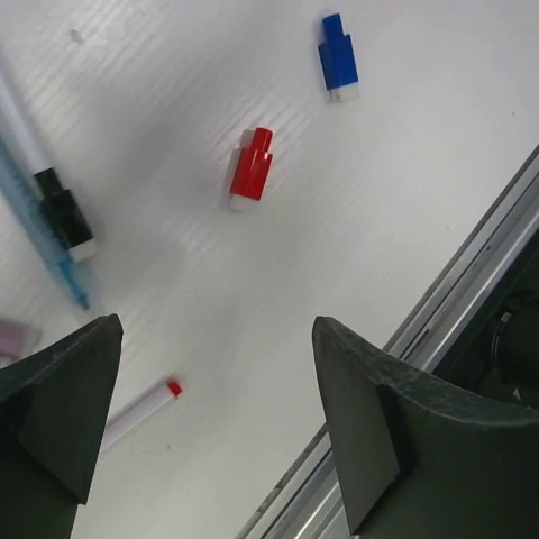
1. how much to nudge the hand left or right for the short red plastic cap at pixel x=256, y=157
Just about 1.7 cm to the right.
2. Would a 10 cm advance of the TCP along its approach vector fall short of the white pen at pixel x=62, y=208?
no
3. Distance the end effector must still advance to come level with the short red plastic cap at pixel x=256, y=157?
Close to 9.2 cm.
4. Horizontal alignment with the white pen at pixel x=62, y=208 requires moving which way, left or right?
That's left.
